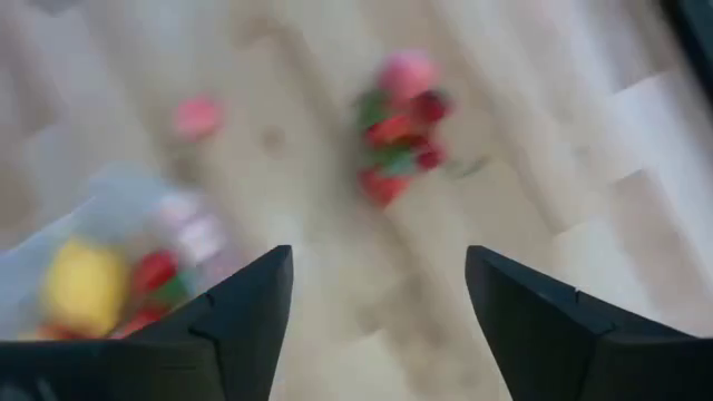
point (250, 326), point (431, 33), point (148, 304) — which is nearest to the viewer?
point (250, 326)

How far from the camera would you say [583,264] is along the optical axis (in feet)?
0.82

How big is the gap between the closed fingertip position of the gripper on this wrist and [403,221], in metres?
0.14

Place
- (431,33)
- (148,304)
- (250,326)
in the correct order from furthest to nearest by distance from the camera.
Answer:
(431,33) → (148,304) → (250,326)

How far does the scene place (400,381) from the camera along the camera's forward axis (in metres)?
0.26

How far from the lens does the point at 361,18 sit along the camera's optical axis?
249mm

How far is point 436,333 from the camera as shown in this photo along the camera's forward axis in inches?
10.00

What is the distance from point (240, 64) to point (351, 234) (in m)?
0.14

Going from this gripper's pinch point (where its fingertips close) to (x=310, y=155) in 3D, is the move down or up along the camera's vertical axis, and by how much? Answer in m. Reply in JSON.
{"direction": "up", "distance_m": 0.048}

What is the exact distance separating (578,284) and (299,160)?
0.699ft

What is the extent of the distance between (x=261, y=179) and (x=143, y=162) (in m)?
0.09

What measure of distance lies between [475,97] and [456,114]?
0.02m

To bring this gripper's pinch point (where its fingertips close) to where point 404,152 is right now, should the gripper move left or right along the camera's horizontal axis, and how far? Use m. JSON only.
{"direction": "right", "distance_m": 0.021}

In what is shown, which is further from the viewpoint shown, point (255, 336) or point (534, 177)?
point (534, 177)

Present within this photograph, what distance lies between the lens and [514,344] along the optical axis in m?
0.09

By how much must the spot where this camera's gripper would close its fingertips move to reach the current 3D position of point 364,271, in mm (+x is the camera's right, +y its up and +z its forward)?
(-4, -32, 145)

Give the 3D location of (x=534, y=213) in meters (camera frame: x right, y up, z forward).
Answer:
(0.124, -0.010, 0.250)

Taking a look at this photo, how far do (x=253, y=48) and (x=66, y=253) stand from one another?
178mm

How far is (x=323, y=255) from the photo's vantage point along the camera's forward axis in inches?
10.02

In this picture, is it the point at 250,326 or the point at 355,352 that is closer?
the point at 250,326

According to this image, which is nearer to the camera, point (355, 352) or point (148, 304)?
point (148, 304)

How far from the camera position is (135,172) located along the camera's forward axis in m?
0.26

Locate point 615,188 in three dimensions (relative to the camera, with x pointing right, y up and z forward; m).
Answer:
(0.180, 0.007, 0.248)

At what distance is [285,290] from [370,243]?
165 mm

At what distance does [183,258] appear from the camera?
25.6 cm

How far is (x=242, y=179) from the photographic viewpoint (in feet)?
0.83

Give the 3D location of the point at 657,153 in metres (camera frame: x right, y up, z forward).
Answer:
(0.209, 0.031, 0.247)
